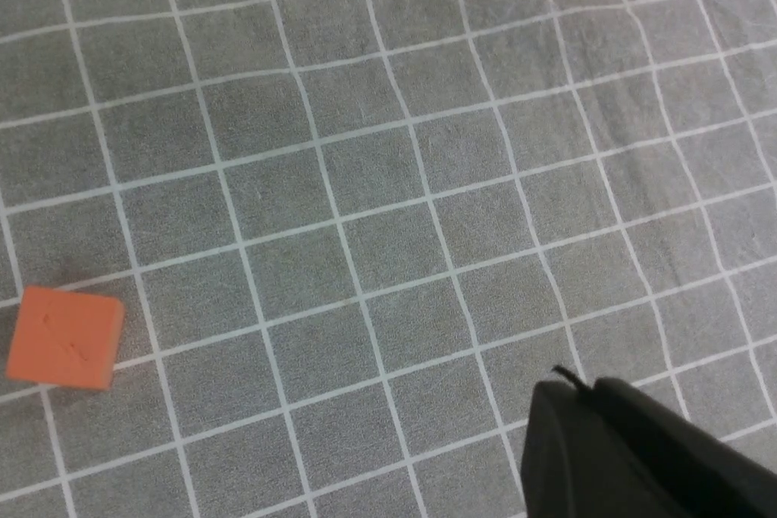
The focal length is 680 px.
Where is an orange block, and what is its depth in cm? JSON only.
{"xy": [66, 338], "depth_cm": 26.7}
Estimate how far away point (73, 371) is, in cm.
26.5
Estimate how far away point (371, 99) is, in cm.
34.5
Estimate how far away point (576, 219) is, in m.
0.36
